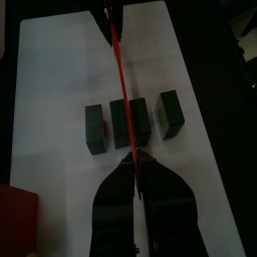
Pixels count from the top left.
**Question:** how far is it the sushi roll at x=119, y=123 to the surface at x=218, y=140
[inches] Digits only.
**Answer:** 5.1

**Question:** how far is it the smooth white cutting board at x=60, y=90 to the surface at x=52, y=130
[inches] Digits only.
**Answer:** 1.9

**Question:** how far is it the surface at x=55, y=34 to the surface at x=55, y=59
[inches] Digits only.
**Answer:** 1.6

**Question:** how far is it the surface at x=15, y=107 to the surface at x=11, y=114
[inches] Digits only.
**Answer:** 0.4

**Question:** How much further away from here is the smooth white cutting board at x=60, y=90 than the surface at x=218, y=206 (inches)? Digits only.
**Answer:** 2.0

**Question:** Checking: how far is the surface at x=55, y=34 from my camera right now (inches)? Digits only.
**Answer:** 10.2

